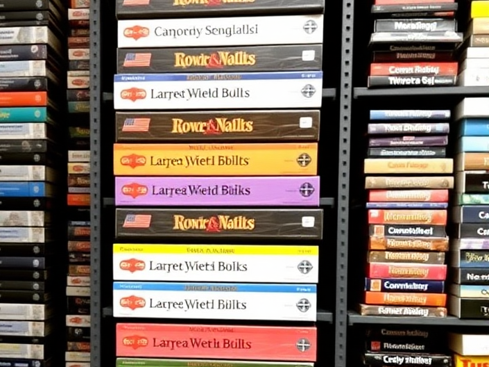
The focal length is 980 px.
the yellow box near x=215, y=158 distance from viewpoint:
1419 mm
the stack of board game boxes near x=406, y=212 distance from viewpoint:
1421 mm
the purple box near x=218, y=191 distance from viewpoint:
1421 mm
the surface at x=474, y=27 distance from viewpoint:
1383 mm
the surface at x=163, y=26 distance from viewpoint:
1417 mm
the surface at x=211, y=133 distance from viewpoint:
1418 mm
